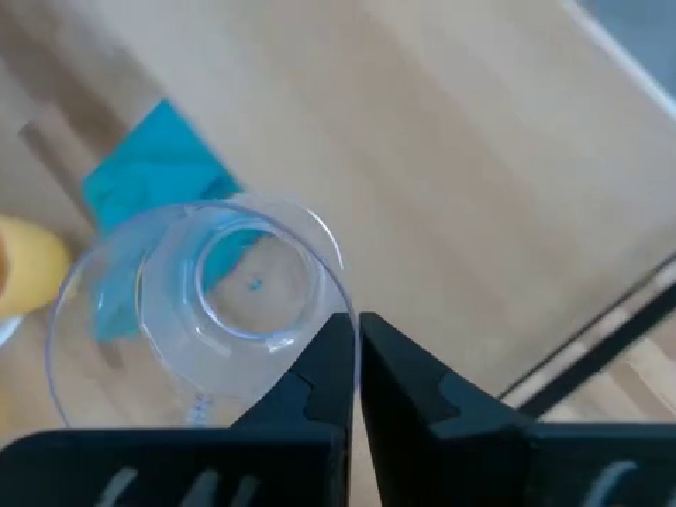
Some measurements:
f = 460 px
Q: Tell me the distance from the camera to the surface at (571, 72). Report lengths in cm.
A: Around 39.5 cm.
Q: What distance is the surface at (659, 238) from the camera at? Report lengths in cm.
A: Around 38.6 cm.
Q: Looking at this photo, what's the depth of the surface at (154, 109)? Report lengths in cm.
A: Roughly 40.4 cm.
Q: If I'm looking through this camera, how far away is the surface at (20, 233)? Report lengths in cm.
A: 34.2 cm from the camera.
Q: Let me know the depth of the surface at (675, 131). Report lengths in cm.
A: Somewhere near 38.8 cm.
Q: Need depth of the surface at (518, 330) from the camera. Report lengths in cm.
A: The camera is 39.1 cm from the surface at (518, 330).
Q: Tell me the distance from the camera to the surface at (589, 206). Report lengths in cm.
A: I'd say 39.1 cm.
